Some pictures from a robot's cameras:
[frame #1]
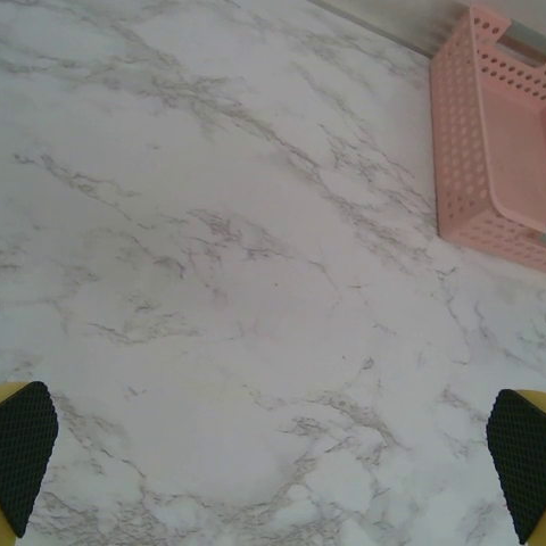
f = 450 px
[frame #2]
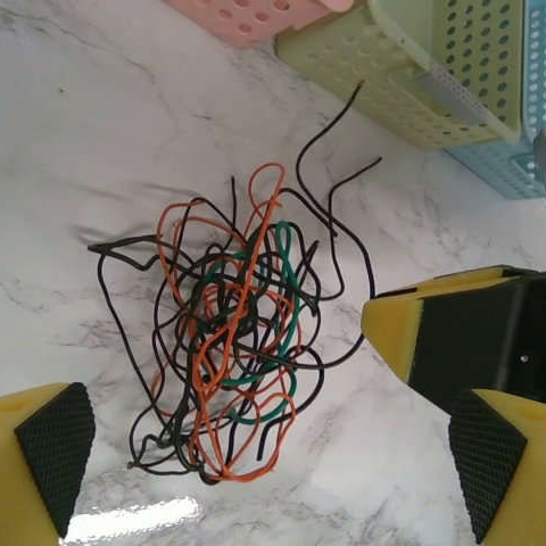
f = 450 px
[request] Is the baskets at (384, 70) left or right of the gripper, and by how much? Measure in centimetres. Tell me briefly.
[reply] It's 6.8 cm right.
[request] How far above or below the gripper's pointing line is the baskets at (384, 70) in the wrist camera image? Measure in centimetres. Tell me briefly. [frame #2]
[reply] Moving 4.8 cm up aligns it.
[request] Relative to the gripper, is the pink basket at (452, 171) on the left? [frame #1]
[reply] No
